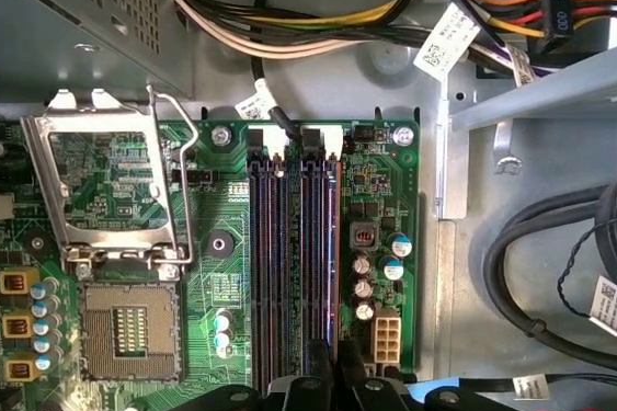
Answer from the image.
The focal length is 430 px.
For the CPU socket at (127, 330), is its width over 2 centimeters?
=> yep
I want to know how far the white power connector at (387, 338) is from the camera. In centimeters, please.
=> 16.8 centimeters
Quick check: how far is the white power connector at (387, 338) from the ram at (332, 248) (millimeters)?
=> 43 millimeters
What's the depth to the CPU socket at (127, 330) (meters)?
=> 0.180 meters
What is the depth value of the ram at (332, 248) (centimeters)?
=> 15.9 centimeters
